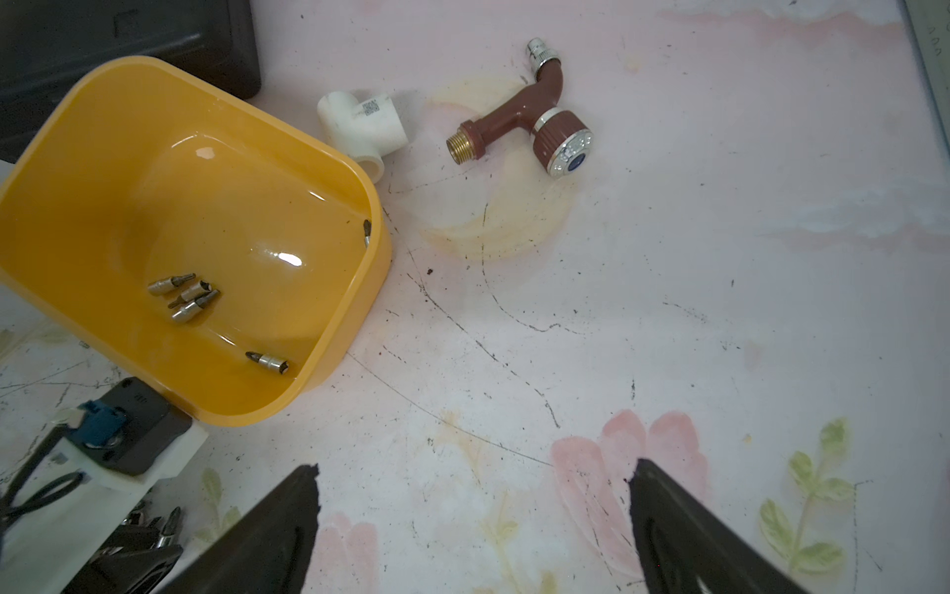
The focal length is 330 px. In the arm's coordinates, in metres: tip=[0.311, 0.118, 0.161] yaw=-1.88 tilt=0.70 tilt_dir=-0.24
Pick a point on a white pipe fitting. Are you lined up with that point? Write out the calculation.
White pipe fitting: at (364, 130)
Spot straight below the gripper: (482, 417)
Gap right in the image ≈ -0.086 m
Gap up in the image ≈ 0.188 m
Image right, in the arm's axes = (cos(yaw), sin(yaw)) = (cos(-1.88), sin(-1.88)) = (-0.304, -0.953)
Image up, in the arm's axes = (-sin(yaw), cos(yaw)) = (0.953, -0.304)
Move = gap right × image right + gap up × image up = -0.086 × (-0.304, -0.953) + 0.188 × (0.953, -0.304) = (0.205, 0.025) m
New position = tip + move = (0.311, 0.118) + (0.205, 0.025) = (0.516, 0.143) m
Distance to move = √(0.205² + 0.025²) = 0.207 m
Lined up (within 0.02 m)? 0.207 ≥ 0.02, so no
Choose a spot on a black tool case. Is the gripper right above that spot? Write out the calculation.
Black tool case: at (90, 27)
Spot straight below the gripper: (482, 417)
Gap right in the image ≈ -0.278 m
Gap up in the image ≈ 0.247 m
Image right, in the arm's axes = (cos(yaw), sin(yaw)) = (cos(-1.88), sin(-1.88)) = (-0.304, -0.953)
Image up, in the arm's axes = (-sin(yaw), cos(yaw)) = (0.953, -0.304)
Move = gap right × image right + gap up × image up = -0.278 × (-0.304, -0.953) + 0.247 × (0.953, -0.304) = (0.320, 0.190) m
New position = tip + move = (0.311, 0.118) + (0.320, 0.190) = (0.631, 0.308) m
Distance to move = √(0.320² + 0.190²) = 0.372 m
Lined up (within 0.02 m)? 0.372 ≥ 0.02, so no
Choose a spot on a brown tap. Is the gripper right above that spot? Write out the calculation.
Brown tap: at (532, 112)
Spot straight below the gripper: (482, 417)
Gap right in the image ≈ 0.037 m
Gap up in the image ≈ 0.205 m
Image right, in the arm's axes = (cos(yaw), sin(yaw)) = (cos(-1.88), sin(-1.88)) = (-0.304, -0.953)
Image up, in the arm's axes = (-sin(yaw), cos(yaw)) = (0.953, -0.304)
Move = gap right × image right + gap up × image up = 0.037 × (-0.304, -0.953) + 0.205 × (0.953, -0.304) = (0.184, -0.098) m
New position = tip + move = (0.311, 0.118) + (0.184, -0.098) = (0.495, 0.020) m
Distance to move = √(0.184² + (-0.098)²) = 0.208 m
Lined up (within 0.02 m)? 0.208 ≥ 0.02, so no
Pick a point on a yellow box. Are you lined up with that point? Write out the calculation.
Yellow box: at (160, 182)
Spot straight below the gripper: (482, 417)
Gap right in the image ≈ -0.272 m
Gap up in the image ≈ 0.170 m
Image right, in the arm's axes = (cos(yaw), sin(yaw)) = (cos(-1.88), sin(-1.88)) = (-0.304, -0.953)
Image up, in the arm's axes = (-sin(yaw), cos(yaw)) = (0.953, -0.304)
Move = gap right × image right + gap up × image up = -0.272 × (-0.304, -0.953) + 0.170 × (0.953, -0.304) = (0.245, 0.208) m
New position = tip + move = (0.311, 0.118) + (0.245, 0.208) = (0.556, 0.326) m
Distance to move = √(0.245² + 0.208²) = 0.321 m
Lined up (within 0.02 m)? 0.321 ≥ 0.02, so no
